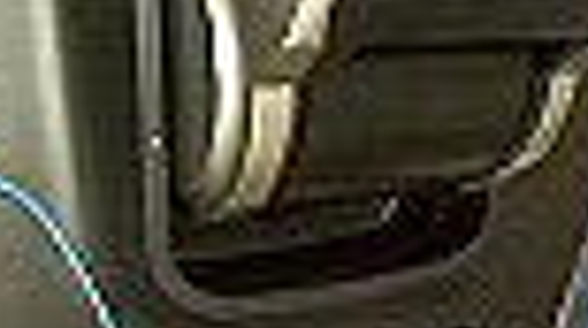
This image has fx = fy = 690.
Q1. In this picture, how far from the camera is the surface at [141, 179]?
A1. Approx. 11.4 inches

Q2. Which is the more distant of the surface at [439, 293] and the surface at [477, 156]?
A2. The surface at [439, 293]

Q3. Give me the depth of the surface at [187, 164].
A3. Approx. 11.2 inches

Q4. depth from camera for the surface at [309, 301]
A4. Approx. 13.1 inches

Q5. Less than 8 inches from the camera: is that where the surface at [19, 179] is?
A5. No

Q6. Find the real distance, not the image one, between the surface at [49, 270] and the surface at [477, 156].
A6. Approx. 7.9 inches

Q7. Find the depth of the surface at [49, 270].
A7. Approx. 11.6 inches

